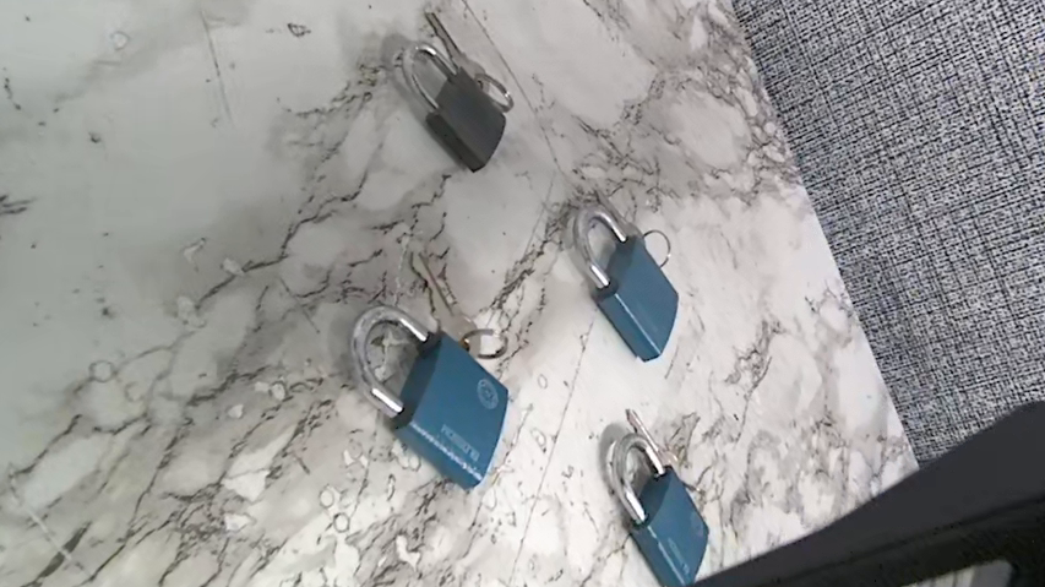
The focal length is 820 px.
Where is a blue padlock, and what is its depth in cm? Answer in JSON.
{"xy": [635, 289], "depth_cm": 38.3}
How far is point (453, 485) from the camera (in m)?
0.278
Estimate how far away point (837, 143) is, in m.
0.717
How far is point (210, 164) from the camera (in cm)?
24.4
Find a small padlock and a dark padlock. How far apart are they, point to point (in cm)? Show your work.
Small padlock: at (447, 412), depth: about 26.8 cm
Dark padlock: at (463, 101), depth: about 33.3 cm
Offset across the image: about 10.4 cm
Depth offset = 33.3 - 26.8 = 6.5 cm
Distance = sqrt(offset across the image^2 + depth offset^2) = sqrt(10.4^2 + 6.5^2) = 12.3 cm
